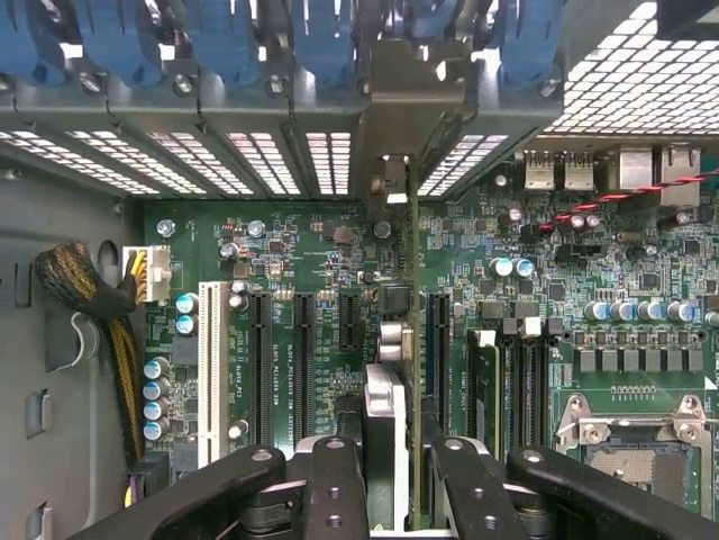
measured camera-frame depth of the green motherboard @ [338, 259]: 21 centimeters.
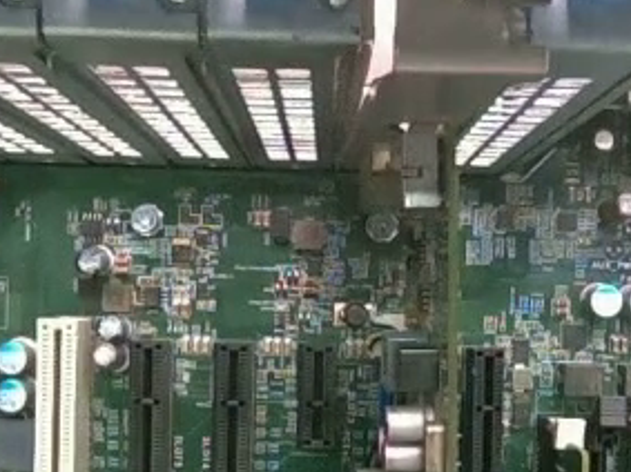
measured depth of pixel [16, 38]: 12 centimeters.
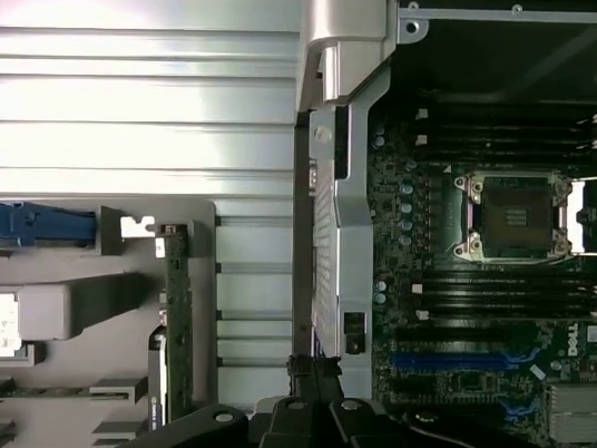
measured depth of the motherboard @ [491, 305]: 36 centimeters.
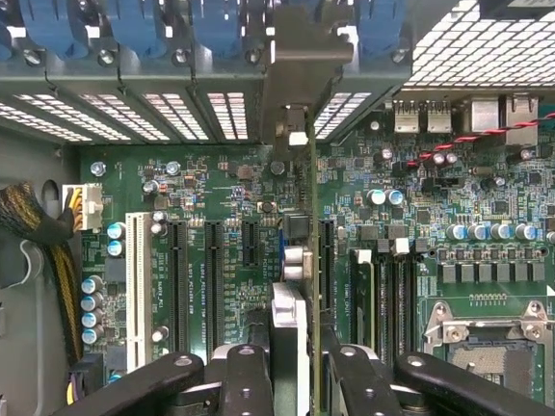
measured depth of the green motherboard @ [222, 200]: 21 centimeters.
